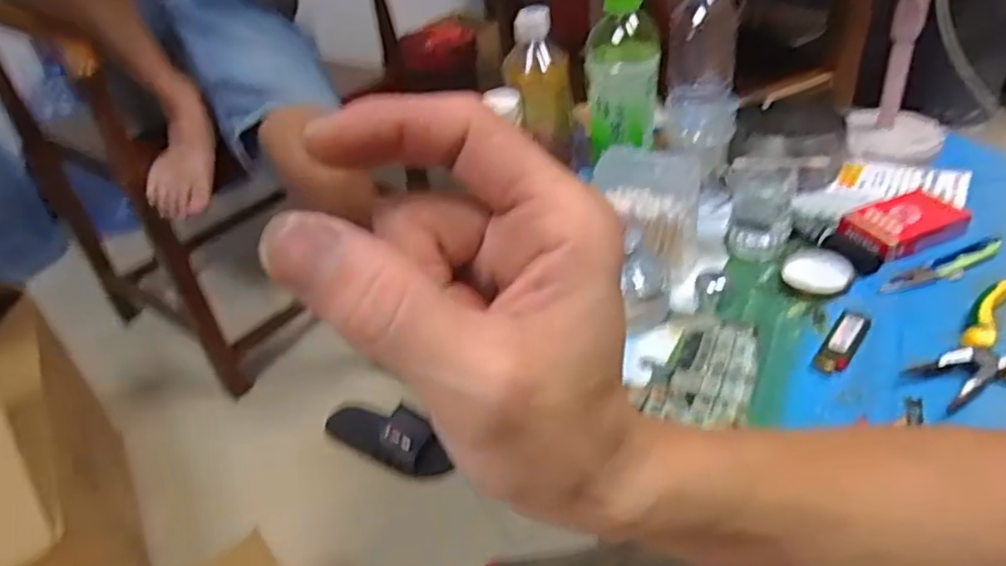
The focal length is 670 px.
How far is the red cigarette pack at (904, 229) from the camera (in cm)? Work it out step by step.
Edges: (855, 241), (965, 209)
Actual span across the view: about 10.0 cm
Apparent span = sqrt((965 - 855)^2 + (241 - 209)^2) = 115 px
Depth = focal length * actual span / apparent span = 670 * 10.0 / 115 = 58.3 cm
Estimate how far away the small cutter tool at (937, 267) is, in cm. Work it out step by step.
Edges: (882, 293), (1002, 243)
Actual span across the view: about 10.6 cm
Apparent span = sqrt((1002 - 882)^2 + (293 - 243)^2) = 130 px
Depth = focal length * actual span / apparent span = 670 * 10.6 / 130 = 54.6 cm
